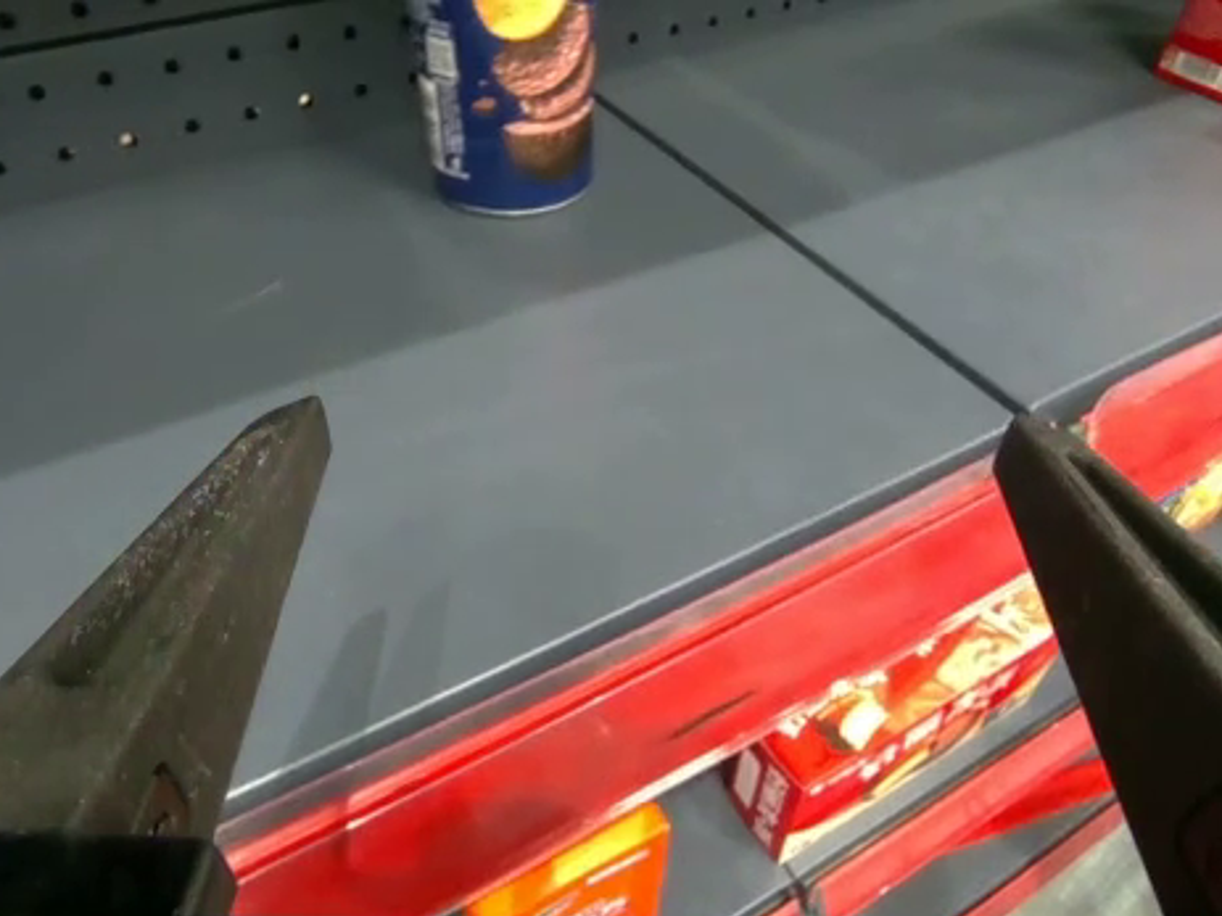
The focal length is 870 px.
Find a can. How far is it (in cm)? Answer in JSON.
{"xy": [508, 62], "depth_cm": 30.1}
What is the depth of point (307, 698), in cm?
19.0
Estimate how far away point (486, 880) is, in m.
0.198
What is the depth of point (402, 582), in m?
0.212
